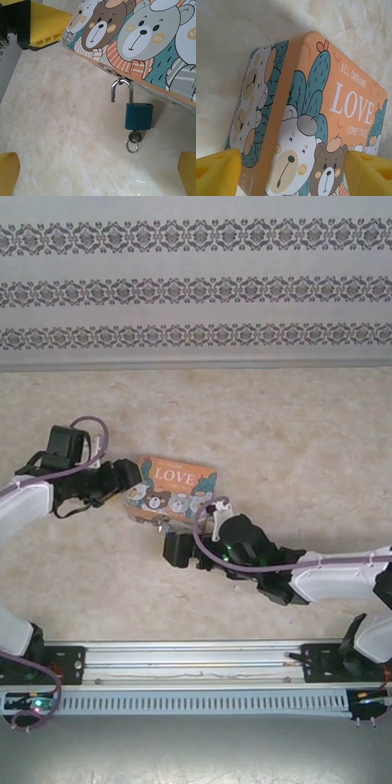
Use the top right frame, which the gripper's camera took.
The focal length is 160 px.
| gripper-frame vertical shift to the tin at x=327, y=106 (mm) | up: 12 |
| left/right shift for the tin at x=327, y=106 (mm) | right: 26 |
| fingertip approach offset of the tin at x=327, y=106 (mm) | 41 |
